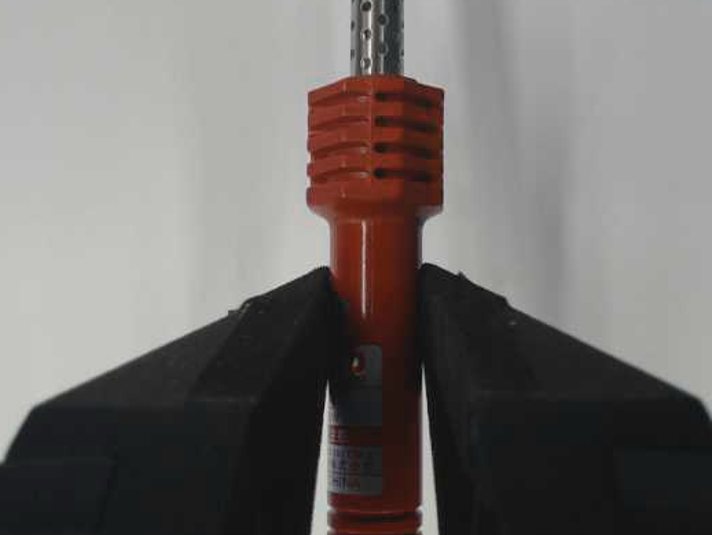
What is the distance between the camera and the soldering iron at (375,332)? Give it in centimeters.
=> about 14.9cm
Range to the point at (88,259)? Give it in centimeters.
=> about 21.2cm
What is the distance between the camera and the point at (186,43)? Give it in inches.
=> about 8.1in
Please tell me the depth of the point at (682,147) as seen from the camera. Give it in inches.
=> about 8.8in
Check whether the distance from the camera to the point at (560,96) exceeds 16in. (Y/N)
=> N
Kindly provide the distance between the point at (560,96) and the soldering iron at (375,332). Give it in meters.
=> about 0.097m
